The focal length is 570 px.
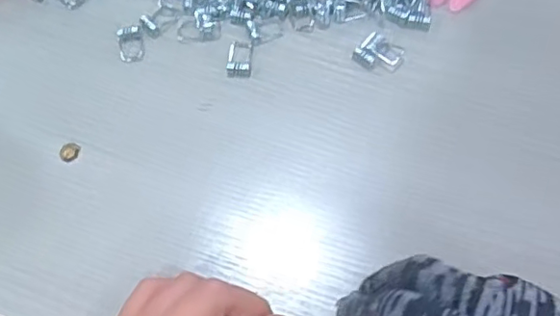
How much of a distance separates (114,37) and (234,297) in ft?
0.622

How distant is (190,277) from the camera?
26.4 centimetres

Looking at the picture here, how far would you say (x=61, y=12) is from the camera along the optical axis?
370mm

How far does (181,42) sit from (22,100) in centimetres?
10.3

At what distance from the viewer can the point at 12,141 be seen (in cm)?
33.9

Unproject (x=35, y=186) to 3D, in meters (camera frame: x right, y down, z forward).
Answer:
(-0.140, 0.016, 0.324)

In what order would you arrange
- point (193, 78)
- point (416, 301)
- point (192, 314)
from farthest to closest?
point (193, 78), point (192, 314), point (416, 301)

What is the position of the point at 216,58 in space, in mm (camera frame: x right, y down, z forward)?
(-40, -62, 352)

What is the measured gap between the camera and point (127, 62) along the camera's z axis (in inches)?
13.90

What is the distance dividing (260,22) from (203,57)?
1.64 inches

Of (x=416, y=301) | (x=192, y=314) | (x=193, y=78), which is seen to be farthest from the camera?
(x=193, y=78)

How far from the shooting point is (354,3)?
353mm

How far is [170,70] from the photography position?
1.151ft

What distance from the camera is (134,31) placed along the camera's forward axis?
0.357m

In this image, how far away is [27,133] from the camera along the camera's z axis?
340mm

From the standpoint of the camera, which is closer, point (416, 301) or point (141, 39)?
point (416, 301)

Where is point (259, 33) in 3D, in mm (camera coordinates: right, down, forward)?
(-13, -78, 354)

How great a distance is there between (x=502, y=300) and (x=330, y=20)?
0.202m

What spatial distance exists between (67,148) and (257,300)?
14.7 centimetres

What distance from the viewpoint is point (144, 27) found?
0.356 meters

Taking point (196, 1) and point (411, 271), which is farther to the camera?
point (196, 1)
